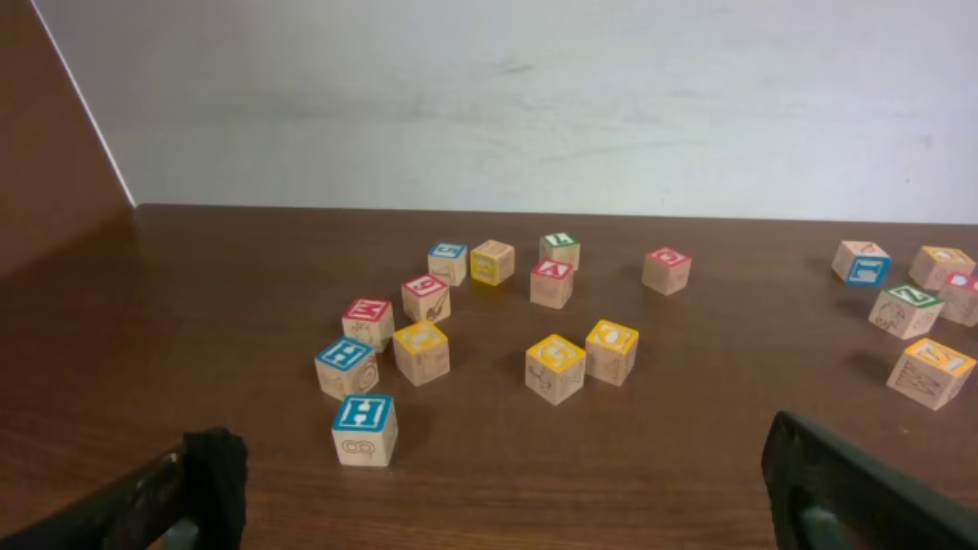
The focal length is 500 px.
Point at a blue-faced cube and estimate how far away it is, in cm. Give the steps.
Location: (364, 425)
Edges: (365, 394), (365, 465)
Size in pixels = 465 - 394 = 71 px
Actual size: about 4.1 cm
Depth = focal length * actual size / size in pixels = 500 * 4.1 / 71 = 28.9 cm
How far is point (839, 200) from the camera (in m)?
0.59
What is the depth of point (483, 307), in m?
0.45
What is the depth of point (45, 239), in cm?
55.9
